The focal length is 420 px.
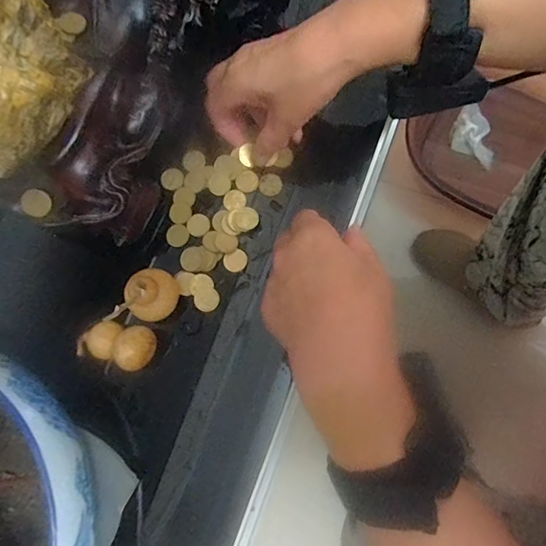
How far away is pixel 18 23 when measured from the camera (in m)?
0.280

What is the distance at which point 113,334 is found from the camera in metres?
0.333

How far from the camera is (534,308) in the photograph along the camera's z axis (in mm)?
605

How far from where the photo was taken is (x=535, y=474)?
0.647 m

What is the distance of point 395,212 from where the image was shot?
817 millimetres

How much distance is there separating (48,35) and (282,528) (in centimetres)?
80.4

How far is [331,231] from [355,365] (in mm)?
89

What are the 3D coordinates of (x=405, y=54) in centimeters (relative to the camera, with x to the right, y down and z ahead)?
(8.4, -13.8, 26.4)

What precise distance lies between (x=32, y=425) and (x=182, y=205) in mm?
197

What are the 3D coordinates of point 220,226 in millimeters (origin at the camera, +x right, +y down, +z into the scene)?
(-44, -40, 362)

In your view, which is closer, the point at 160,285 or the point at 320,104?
the point at 320,104

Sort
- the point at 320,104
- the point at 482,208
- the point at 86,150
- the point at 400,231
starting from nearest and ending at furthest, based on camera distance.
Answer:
1. the point at 320,104
2. the point at 86,150
3. the point at 482,208
4. the point at 400,231

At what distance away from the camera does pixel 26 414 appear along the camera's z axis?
0.295m

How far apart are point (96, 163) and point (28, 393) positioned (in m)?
0.175

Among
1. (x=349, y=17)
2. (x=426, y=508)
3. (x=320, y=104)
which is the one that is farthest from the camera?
(x=320, y=104)

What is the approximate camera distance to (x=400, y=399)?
0.668ft

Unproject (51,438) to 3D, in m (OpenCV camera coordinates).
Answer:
(-0.150, 0.112, 0.295)

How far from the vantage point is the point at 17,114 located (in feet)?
0.831

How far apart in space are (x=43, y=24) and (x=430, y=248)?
2.131ft

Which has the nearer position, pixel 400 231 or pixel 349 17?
pixel 349 17

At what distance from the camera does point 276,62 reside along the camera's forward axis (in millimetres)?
287

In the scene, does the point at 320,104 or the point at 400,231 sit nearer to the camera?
the point at 320,104

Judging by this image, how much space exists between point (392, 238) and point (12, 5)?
677 millimetres
